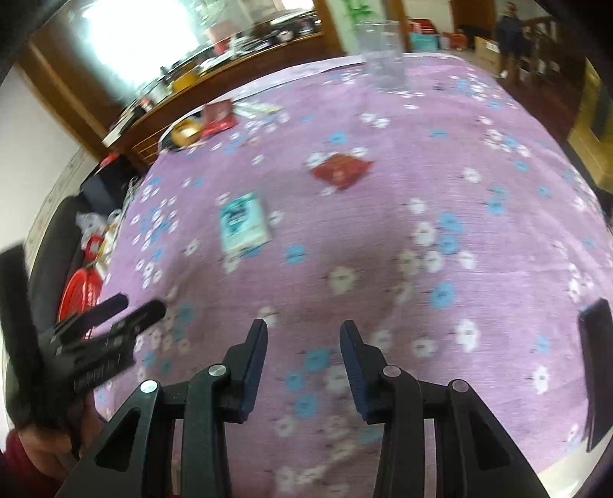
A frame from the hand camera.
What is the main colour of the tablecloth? Light purple
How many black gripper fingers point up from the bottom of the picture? Two
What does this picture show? A black gripper reaches over a table with a flowered cloth, which has a few small packets on it and a clear container at the far end.
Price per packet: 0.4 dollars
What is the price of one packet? One packet costs 0.4 dollars.
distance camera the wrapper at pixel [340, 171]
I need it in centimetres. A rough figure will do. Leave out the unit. 24
